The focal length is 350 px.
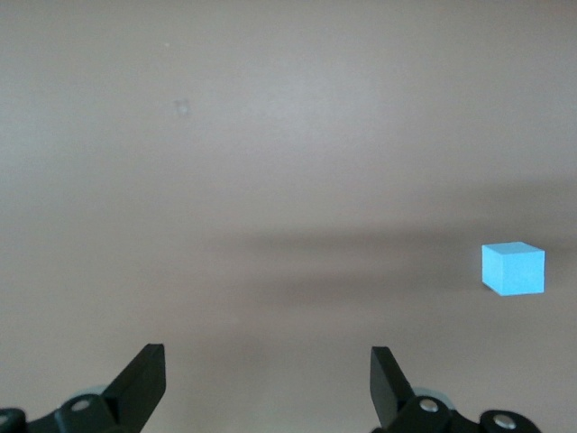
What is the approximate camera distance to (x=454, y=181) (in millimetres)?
530

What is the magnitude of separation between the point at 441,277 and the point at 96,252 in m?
0.571

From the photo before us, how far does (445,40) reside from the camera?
1.616 feet

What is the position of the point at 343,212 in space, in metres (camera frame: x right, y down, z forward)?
(0.082, -0.012, 0.548)

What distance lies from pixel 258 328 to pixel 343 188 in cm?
27.7

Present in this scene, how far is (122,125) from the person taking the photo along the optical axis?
53.9cm

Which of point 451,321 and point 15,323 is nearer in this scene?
point 451,321

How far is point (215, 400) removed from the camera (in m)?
0.626

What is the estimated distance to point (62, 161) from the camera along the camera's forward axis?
0.555 meters

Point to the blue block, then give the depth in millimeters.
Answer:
(515,268), 496 millimeters

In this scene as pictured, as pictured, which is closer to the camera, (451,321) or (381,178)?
(381,178)

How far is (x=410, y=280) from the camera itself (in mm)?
564

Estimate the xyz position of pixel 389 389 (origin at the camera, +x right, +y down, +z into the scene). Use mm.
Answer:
(34, 57, 118)

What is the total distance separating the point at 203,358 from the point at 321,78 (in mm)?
502

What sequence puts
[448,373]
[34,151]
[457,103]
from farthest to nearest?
[448,373] → [34,151] → [457,103]

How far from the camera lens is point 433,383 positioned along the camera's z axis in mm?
596

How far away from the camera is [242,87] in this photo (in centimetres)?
51.9

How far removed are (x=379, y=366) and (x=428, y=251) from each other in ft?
1.500
